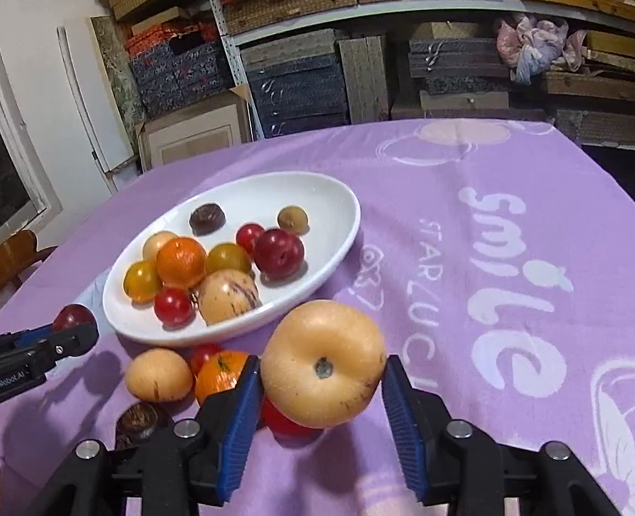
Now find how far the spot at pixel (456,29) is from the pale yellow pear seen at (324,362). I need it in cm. Close to 138.2 cm.
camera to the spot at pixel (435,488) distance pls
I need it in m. Approximately 0.057 m.
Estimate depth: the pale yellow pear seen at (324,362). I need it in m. That's 0.115 m.
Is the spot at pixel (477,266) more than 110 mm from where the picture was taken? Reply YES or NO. YES
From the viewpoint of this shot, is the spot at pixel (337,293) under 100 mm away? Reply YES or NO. NO
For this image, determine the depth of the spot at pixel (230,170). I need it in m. I'd say 0.545 m.
